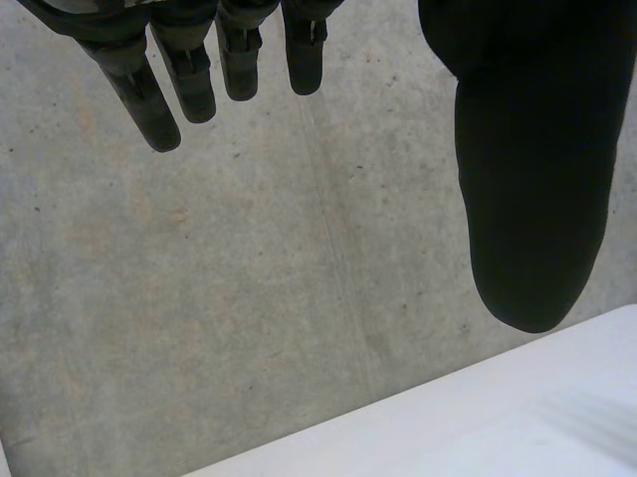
(1) Compute the norm of the vector from pixel (59, 375) to pixel (614, 260). In centimeters, please.
Solution: approx. 109.6cm
(2) distance from pixel (258, 142) to pixel (92, 251)? In centimeters, please.
Solution: approx. 31.5cm
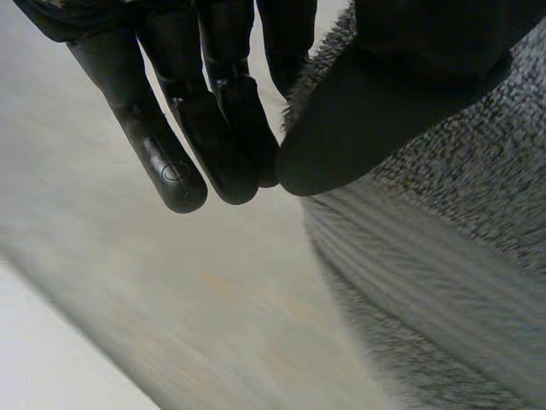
(3) Compute the norm of the vector from pixel (28, 268) to pixel (126, 377). In centimeters, please.
Solution: approx. 25.8cm
(4) distance from pixel (14, 328) to pixel (102, 151)? In centimeters, please.
Solution: approx. 32.4cm
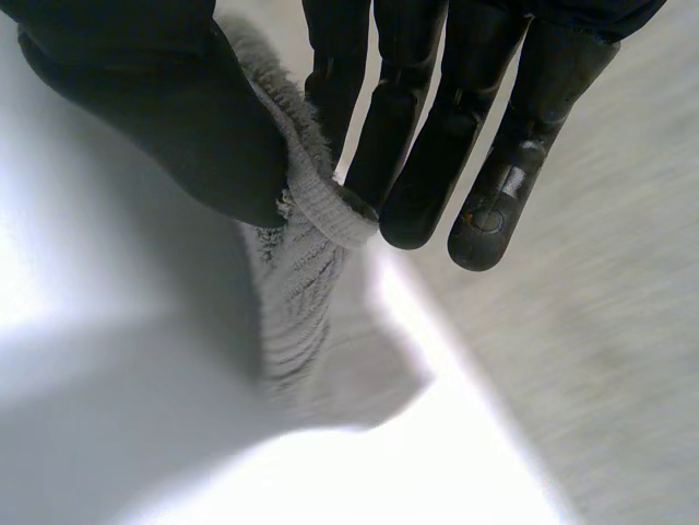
(5) Compute the norm of the vector from pixel (654, 311) to pixel (652, 48). In centimeters, please.
Solution: approx. 32.2cm
(6) distance from pixel (677, 270) to pixel (637, 293)? In centimeters, please.
Solution: approx. 5.0cm
